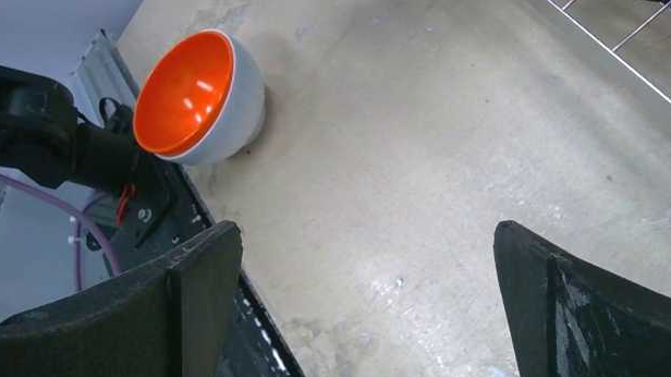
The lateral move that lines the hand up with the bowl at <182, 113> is 17.2 centimeters to the left.
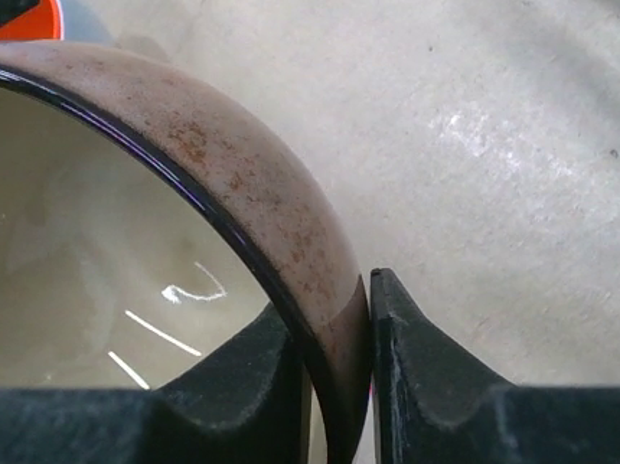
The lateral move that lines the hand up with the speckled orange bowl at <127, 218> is 5.6 centimeters to the left.
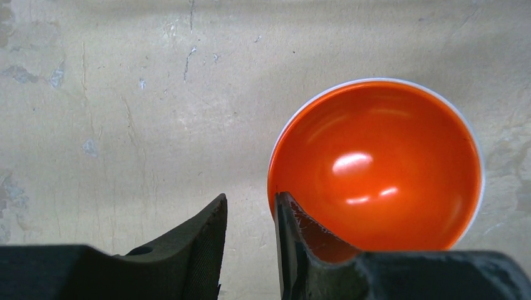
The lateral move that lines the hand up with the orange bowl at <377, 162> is 7.4 centimeters to the right.
